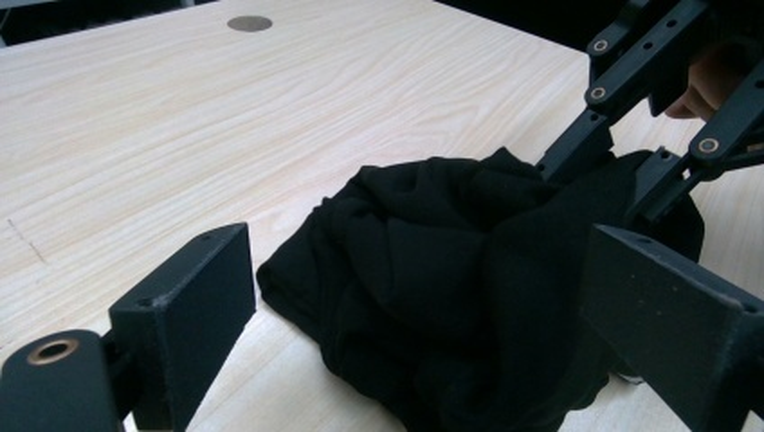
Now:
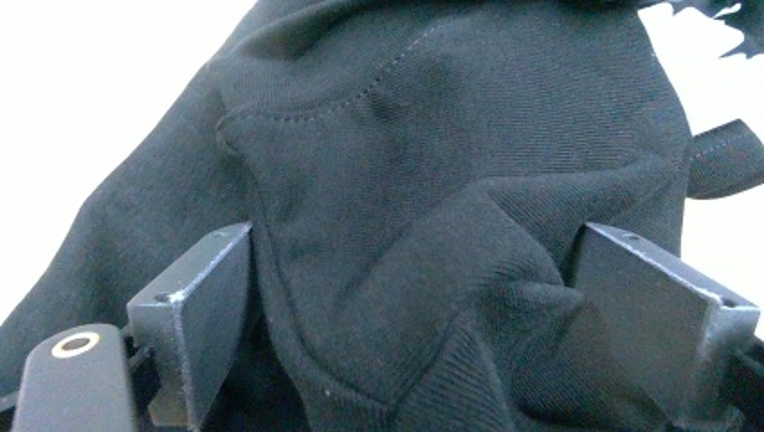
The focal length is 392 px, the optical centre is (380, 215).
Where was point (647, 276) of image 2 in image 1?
on the gripper
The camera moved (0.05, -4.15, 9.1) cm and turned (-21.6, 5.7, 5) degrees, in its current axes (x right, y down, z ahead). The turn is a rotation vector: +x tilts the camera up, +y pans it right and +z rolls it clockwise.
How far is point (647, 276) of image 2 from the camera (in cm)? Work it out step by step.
Same point in image 1: it moves with the camera, so can't triangulate
Estimated depth ≈ 7.7 cm
